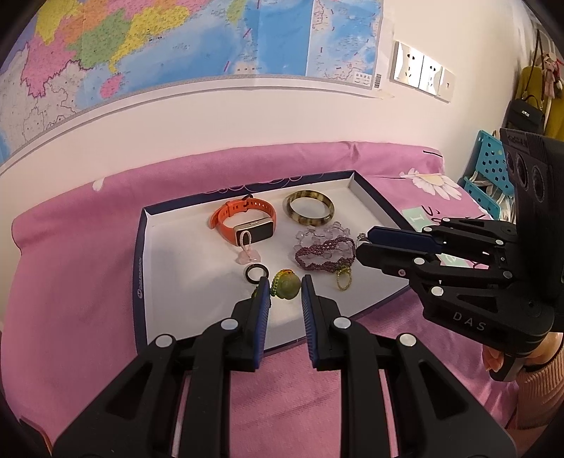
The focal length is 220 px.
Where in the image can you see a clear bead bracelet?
[323,233]

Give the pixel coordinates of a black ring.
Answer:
(256, 273)

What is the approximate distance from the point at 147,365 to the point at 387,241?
0.165 metres

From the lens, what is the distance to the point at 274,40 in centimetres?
21.2

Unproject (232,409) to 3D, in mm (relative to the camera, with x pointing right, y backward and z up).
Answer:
(-38, -114, -135)

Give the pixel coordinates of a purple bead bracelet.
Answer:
(324,252)

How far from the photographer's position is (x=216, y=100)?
0.819 ft

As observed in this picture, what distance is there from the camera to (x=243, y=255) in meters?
0.215

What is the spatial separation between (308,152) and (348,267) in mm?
208

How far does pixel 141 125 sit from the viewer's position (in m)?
0.226

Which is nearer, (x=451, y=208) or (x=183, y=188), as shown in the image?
(x=183, y=188)

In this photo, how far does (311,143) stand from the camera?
34.5 centimetres

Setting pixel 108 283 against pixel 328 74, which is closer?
pixel 108 283

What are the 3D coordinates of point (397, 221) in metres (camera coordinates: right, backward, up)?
(0.144, -0.249, 0.007)

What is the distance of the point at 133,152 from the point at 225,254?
0.210 meters

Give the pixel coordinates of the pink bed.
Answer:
(71, 254)

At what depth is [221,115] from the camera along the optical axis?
268mm

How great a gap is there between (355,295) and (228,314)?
0.119 metres

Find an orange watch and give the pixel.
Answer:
(247, 220)

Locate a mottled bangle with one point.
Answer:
[309,208]

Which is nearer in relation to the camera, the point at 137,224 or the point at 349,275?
the point at 349,275

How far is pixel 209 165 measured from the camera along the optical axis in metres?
0.290

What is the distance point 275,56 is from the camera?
0.756ft
